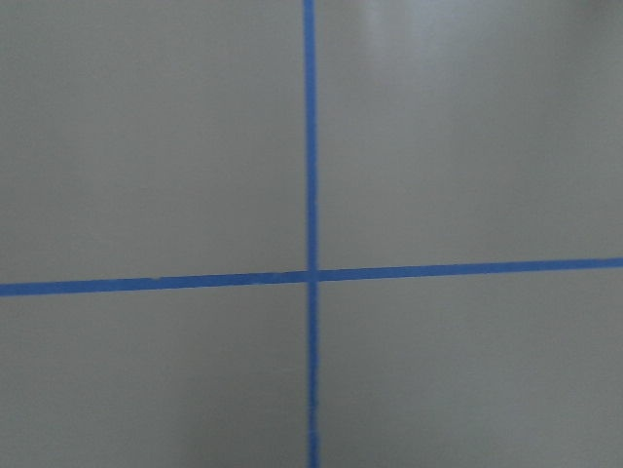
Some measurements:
Measured from the camera, the closer of the surface at (608, 151) and the surface at (290, 290) is the surface at (290, 290).
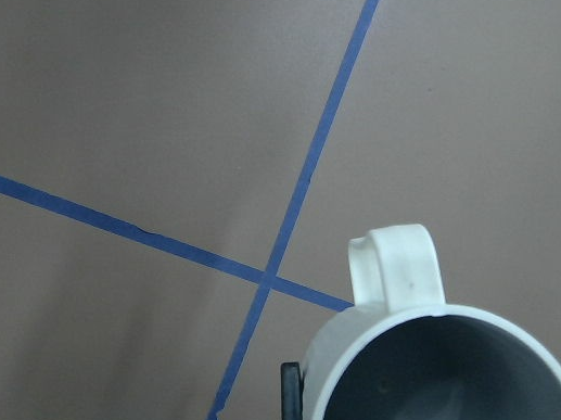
Measured from the camera, the closer of the surface at (246, 129) and the surface at (404, 243) is the surface at (404, 243).
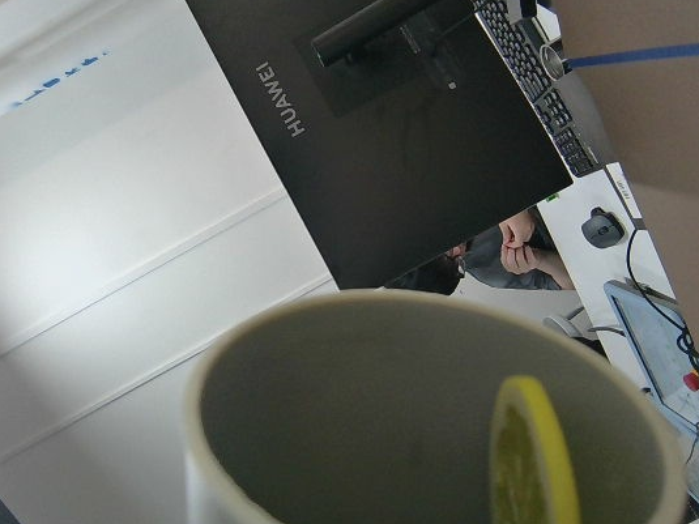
Measured from the camera, the closer of the surface at (661, 339) and the surface at (366, 332) is the surface at (366, 332).
